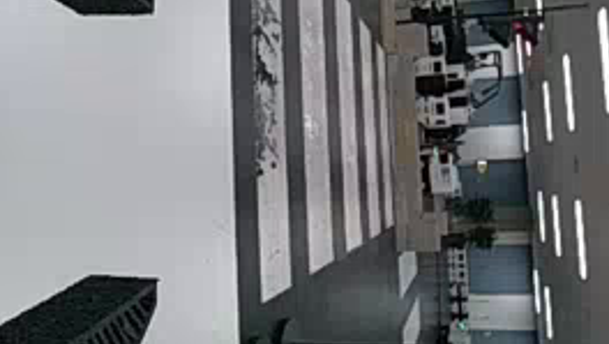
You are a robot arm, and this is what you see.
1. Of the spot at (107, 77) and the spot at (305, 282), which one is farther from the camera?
spot at (305, 282)
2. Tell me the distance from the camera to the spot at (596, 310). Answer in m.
7.1
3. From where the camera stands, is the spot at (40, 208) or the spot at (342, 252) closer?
spot at (40, 208)
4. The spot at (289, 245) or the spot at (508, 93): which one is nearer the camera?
spot at (289, 245)
